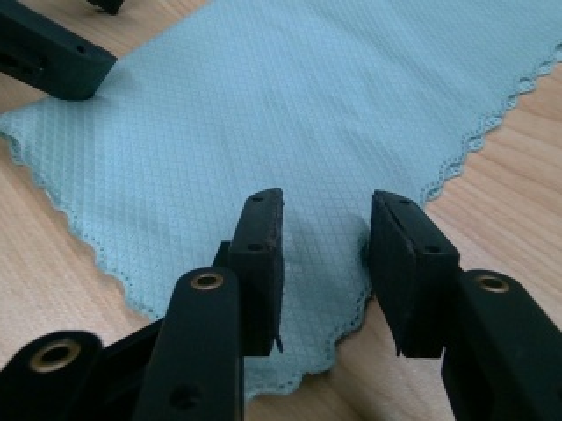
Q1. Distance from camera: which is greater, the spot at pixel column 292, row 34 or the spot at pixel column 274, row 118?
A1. The spot at pixel column 292, row 34, it's more distant.

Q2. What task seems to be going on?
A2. Grasping or folding a cloth

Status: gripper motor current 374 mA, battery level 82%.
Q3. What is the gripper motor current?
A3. 374 mA

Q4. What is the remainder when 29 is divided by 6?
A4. The remainder is 5.

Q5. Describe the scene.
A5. A light blue cloth with scalloped edges lies on a light wood-grain surface. Black gripper fingers reach in from the bottom, on either side of part of the cloth. Another black part is visible at the upper left.

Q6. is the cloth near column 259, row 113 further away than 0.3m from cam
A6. No.

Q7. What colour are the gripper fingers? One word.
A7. Black

